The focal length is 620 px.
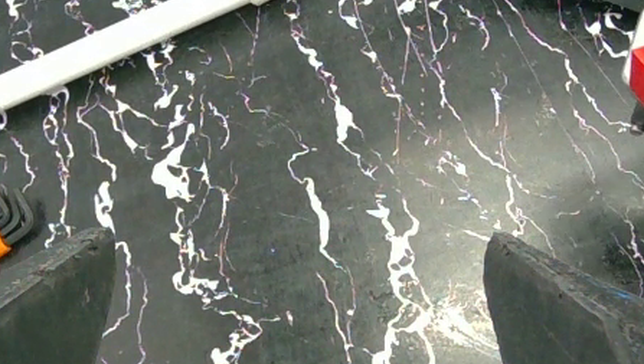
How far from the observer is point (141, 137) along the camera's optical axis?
450 millimetres

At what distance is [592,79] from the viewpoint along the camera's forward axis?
395mm

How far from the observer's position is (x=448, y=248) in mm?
375

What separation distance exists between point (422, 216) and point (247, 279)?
117 millimetres

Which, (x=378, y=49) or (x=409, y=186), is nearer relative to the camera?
(x=409, y=186)

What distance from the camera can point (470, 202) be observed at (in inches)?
15.06

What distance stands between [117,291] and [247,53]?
191 mm

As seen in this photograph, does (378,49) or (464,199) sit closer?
(464,199)

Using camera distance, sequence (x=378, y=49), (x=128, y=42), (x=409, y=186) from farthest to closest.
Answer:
(x=128, y=42)
(x=378, y=49)
(x=409, y=186)

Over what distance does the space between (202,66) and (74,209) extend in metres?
0.139

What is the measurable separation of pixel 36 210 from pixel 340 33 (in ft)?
0.834

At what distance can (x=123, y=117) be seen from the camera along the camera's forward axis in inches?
18.09

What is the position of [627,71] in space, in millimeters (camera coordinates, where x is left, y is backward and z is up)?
(-121, -248, 44)

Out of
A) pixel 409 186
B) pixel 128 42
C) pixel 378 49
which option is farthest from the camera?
pixel 128 42

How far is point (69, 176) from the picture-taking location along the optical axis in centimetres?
45.1

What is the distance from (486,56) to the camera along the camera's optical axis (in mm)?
416

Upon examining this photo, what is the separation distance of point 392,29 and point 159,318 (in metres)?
0.252

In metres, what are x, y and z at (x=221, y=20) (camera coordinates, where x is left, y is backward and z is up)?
(0.077, -0.473, 0.124)

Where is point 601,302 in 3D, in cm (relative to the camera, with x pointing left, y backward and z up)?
(-4.3, -9.8, -1.9)

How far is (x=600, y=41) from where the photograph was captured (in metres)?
0.403

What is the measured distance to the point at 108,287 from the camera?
0.146 meters

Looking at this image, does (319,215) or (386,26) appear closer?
(319,215)

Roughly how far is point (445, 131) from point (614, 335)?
0.321m
